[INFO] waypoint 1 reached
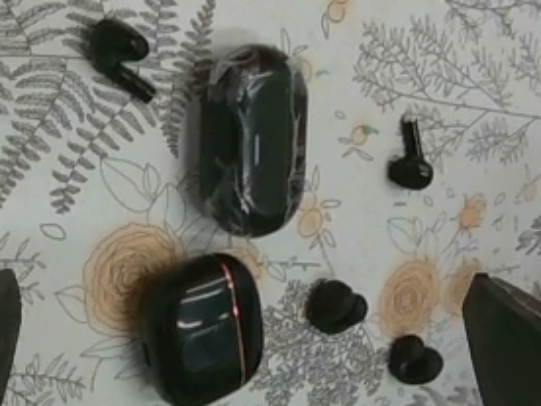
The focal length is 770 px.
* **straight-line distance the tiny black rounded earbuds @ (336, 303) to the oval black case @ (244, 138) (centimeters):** 9.4
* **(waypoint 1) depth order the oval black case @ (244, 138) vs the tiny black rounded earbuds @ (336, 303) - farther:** tiny black rounded earbuds
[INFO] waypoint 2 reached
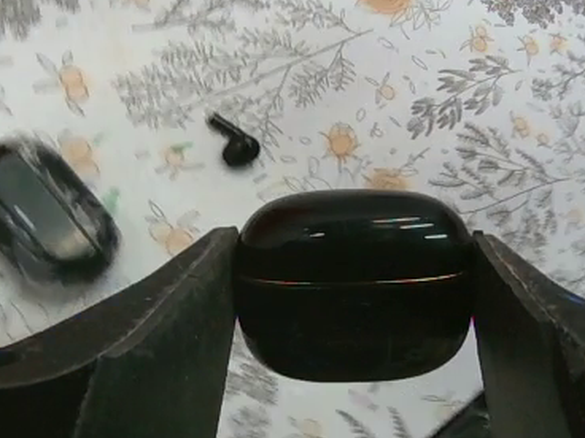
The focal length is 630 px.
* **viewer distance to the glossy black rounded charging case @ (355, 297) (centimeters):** 13.0
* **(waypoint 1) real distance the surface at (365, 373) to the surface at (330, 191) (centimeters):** 9.3
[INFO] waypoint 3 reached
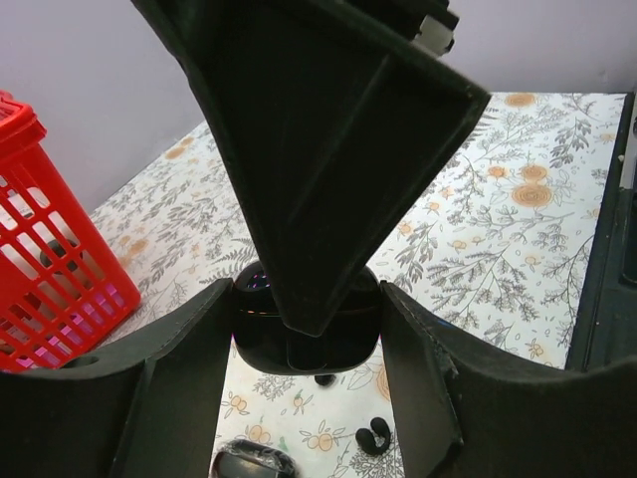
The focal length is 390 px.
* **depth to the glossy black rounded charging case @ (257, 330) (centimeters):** 12.9
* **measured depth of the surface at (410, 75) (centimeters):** 8.3
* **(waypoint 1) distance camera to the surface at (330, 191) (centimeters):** 31.6
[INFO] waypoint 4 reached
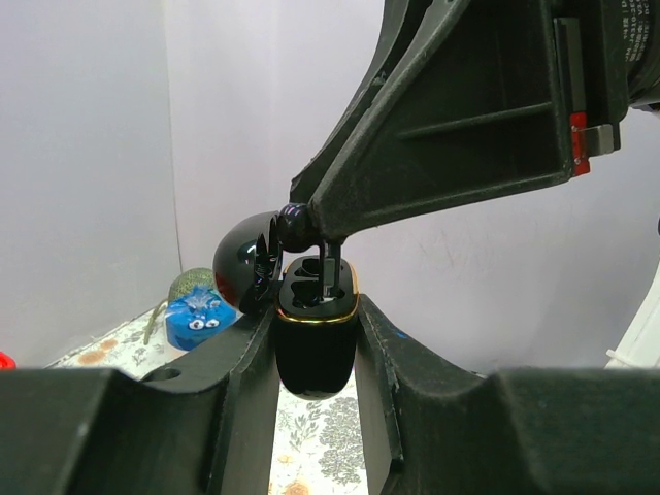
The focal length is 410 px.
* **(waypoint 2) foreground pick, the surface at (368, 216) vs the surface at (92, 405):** surface at (92, 405)
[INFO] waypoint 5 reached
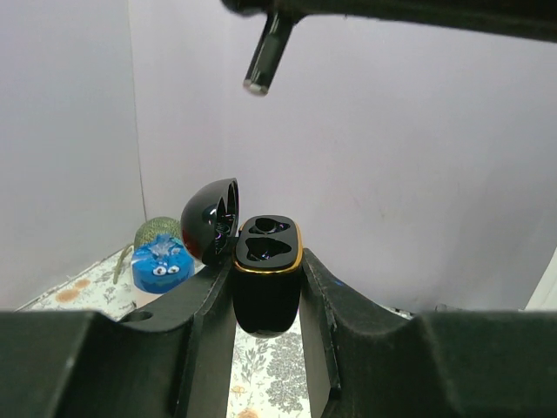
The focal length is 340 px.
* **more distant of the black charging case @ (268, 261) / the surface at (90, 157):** surface at (90, 157)
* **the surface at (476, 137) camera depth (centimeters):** 56.7
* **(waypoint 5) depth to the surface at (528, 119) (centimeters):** 53.3
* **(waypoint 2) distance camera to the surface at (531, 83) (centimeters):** 40.7
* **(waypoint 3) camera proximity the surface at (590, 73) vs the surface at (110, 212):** surface at (590, 73)
